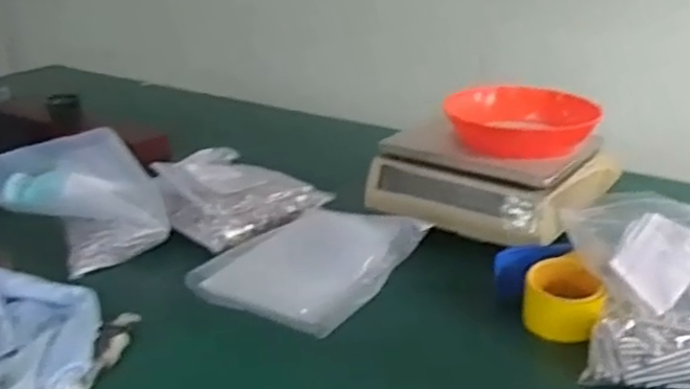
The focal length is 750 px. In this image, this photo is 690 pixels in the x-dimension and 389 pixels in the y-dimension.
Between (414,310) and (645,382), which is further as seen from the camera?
(414,310)

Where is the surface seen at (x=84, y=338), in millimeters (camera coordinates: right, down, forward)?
(-239, 133, 717)

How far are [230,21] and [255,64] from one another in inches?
4.90

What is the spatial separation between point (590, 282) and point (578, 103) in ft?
1.143

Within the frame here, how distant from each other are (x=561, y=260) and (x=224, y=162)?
520 mm

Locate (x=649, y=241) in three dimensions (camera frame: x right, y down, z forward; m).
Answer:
(0.331, 0.051, 0.787)

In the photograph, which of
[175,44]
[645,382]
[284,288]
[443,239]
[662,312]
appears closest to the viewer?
[645,382]

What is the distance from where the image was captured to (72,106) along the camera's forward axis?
1325mm

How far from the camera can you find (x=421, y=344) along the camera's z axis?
2.441 ft

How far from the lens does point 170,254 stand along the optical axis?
37.17 inches

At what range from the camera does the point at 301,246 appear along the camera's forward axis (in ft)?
2.945

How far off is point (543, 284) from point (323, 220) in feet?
0.922

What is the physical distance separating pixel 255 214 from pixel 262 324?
24.8 cm

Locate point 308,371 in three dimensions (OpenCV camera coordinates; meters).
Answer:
(-0.033, 0.164, 0.698)

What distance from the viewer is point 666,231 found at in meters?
0.792

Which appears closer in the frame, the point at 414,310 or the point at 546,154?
the point at 414,310

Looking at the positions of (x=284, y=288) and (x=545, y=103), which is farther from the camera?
(x=545, y=103)

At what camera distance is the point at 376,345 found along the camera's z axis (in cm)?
74.3

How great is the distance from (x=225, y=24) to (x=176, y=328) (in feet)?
4.242

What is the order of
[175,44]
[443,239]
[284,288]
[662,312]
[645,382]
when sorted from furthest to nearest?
1. [175,44]
2. [443,239]
3. [284,288]
4. [662,312]
5. [645,382]

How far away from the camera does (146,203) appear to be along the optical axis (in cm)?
92.3

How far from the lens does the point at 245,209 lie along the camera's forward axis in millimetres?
988

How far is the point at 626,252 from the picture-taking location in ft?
2.558
